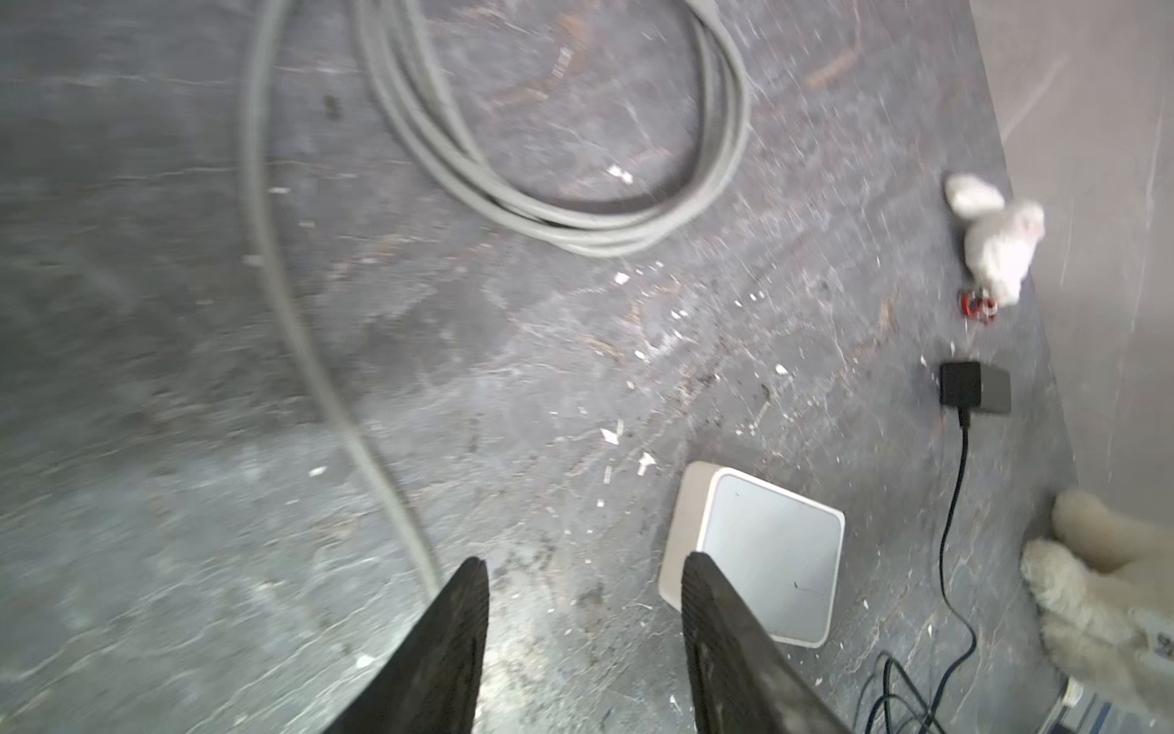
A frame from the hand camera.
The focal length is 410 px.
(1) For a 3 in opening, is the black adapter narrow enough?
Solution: yes
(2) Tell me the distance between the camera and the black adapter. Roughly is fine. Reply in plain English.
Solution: Approximately 12 in.
